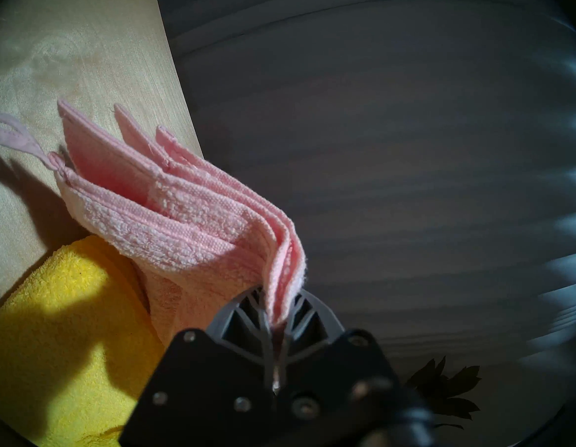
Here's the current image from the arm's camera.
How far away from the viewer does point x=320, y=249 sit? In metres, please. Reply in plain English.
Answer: Relative to the camera, point x=320, y=249 sits at a depth of 1.026 metres.
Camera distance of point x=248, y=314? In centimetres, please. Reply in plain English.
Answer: Point x=248, y=314 has a depth from the camera of 10.5 centimetres.
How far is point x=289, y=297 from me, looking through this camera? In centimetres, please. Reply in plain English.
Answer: Along the camera's viewing axis, point x=289, y=297 is 10.9 centimetres out.
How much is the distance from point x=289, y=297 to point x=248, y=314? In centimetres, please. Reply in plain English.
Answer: As the crow flies, point x=289, y=297 to point x=248, y=314 is 2.0 centimetres.
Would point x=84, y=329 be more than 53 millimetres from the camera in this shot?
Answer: yes
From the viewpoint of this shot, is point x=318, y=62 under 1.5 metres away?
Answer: yes
